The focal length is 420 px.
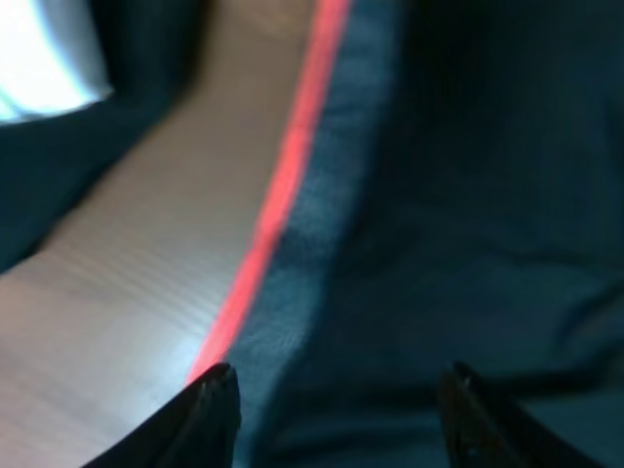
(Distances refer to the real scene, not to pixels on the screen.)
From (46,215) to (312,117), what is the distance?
148 millimetres

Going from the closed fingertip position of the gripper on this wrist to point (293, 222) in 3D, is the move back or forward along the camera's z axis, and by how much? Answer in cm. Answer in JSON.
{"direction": "forward", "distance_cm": 15.6}

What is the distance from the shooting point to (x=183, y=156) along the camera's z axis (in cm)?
24.8

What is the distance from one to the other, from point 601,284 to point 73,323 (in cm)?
32.1

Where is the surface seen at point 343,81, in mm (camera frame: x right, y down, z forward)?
(19, -90, 249)

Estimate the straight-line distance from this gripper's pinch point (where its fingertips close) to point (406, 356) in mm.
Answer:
173

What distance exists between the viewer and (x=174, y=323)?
0.822 feet

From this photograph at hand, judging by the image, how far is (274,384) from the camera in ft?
0.830

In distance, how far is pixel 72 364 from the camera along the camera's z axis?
25.0cm

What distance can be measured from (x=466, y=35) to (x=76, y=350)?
29.5cm

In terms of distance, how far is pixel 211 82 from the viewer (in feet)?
0.811

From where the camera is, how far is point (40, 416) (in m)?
0.250

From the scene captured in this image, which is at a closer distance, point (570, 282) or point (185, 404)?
point (185, 404)

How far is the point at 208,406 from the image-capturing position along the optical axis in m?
0.075

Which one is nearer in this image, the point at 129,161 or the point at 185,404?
the point at 185,404

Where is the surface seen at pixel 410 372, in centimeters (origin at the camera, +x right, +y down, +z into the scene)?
(6.0, 8.5, 25.5)

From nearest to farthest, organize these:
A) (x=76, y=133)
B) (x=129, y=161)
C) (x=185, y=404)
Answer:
(x=185, y=404)
(x=76, y=133)
(x=129, y=161)

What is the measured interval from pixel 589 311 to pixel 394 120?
17.3cm

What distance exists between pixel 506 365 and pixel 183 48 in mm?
271

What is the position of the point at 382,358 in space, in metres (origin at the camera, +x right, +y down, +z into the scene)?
(0.043, 0.075, 0.254)

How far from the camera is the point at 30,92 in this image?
165 mm

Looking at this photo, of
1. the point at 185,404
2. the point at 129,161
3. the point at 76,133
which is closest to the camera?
the point at 185,404

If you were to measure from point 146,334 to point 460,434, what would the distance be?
0.212 m

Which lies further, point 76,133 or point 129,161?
point 129,161

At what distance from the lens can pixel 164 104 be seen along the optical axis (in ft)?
0.731

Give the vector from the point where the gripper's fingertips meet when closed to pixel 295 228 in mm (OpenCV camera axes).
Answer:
(-15, -37, 156)

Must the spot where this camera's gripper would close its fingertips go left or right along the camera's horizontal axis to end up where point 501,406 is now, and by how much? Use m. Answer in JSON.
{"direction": "right", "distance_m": 0.026}
